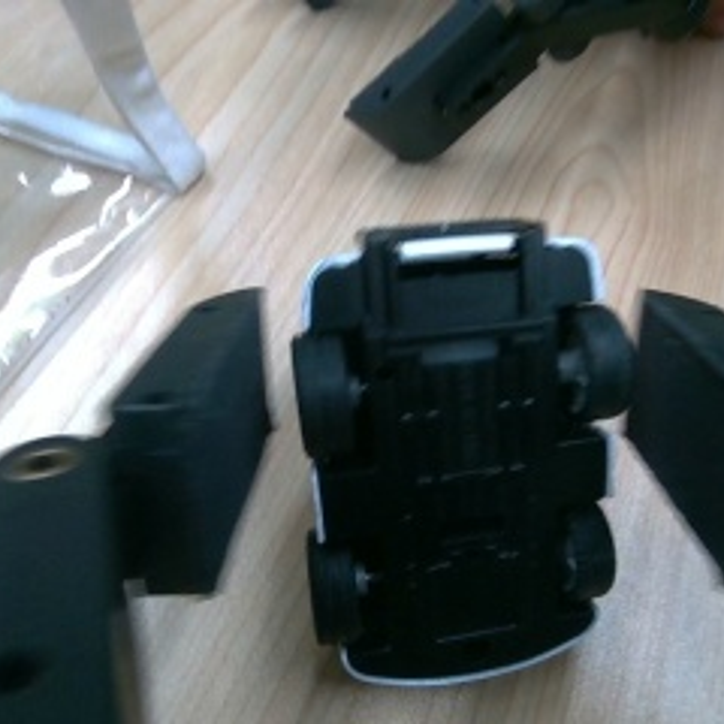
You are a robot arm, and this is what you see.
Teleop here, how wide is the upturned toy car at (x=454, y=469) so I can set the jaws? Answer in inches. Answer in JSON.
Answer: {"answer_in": 1.5}
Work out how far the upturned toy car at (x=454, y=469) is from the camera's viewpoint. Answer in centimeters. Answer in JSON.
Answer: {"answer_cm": 9.2}
